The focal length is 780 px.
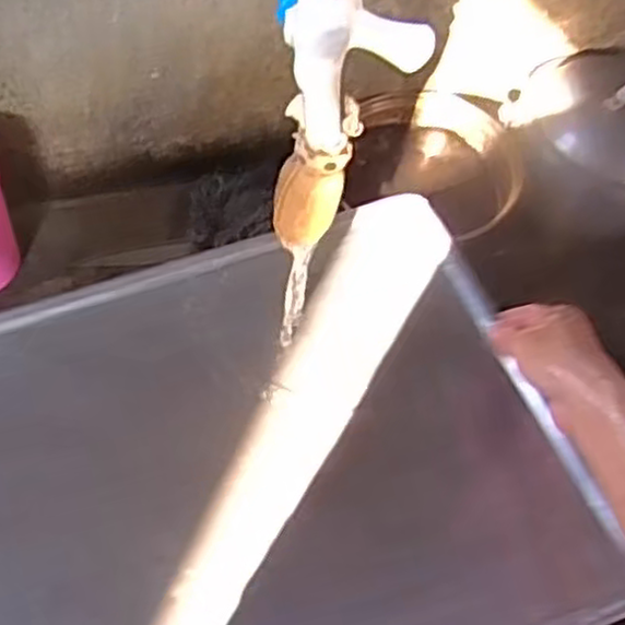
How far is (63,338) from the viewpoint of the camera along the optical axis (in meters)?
0.519

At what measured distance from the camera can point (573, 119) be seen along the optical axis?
0.690m

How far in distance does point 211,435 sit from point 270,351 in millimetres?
75

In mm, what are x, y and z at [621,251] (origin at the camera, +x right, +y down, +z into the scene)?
(278, -52, 747)

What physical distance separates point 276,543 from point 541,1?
0.509 metres

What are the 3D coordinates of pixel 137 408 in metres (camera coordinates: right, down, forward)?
(-0.117, 0.064, 0.503)

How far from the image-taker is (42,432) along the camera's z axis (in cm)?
48.2

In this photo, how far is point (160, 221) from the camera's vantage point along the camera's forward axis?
734 millimetres

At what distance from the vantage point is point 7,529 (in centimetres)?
44.8

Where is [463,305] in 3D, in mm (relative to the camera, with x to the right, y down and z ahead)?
(108, -3, 582)

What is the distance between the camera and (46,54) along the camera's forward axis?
0.612m

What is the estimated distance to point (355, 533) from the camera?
480 millimetres

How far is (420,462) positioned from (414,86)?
0.386 metres

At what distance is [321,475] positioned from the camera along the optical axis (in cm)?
49.8

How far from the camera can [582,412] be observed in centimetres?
45.8

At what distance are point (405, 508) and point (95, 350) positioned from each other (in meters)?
0.230

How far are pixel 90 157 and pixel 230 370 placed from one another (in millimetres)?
299
